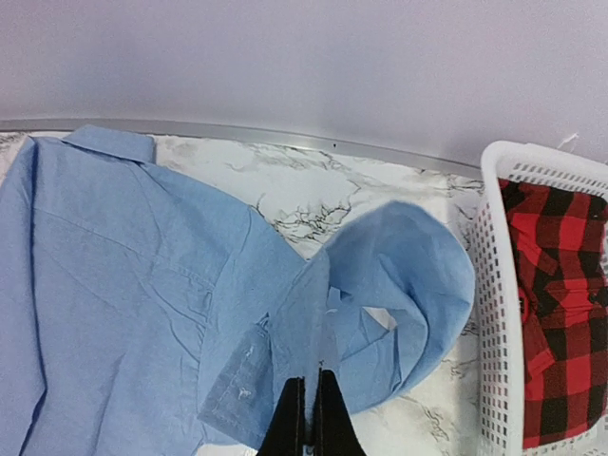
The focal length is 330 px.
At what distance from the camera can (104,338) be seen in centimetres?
26.1

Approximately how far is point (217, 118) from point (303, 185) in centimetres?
13.7

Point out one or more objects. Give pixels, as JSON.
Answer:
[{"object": "cuff", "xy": [237, 380]}]

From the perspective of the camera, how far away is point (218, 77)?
312 millimetres

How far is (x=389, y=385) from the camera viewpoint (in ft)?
0.689

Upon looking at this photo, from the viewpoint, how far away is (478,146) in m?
0.342

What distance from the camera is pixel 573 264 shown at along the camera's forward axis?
0.278 m

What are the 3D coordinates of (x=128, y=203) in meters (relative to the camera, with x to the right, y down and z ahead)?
(-0.175, -0.023, 0.312)

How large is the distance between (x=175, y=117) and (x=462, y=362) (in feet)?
1.390

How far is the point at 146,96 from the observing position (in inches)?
13.59

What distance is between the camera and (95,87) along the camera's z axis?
334 mm

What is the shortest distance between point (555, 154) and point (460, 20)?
16.2 centimetres

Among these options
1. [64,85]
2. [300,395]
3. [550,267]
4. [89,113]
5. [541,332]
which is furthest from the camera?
[89,113]

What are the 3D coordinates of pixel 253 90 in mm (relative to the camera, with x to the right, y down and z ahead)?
(-46, -143, 326)

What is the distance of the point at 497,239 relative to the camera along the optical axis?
0.698 ft

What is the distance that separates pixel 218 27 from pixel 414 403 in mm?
386

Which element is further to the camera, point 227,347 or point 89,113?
point 89,113

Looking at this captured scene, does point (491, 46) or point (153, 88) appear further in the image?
point (153, 88)
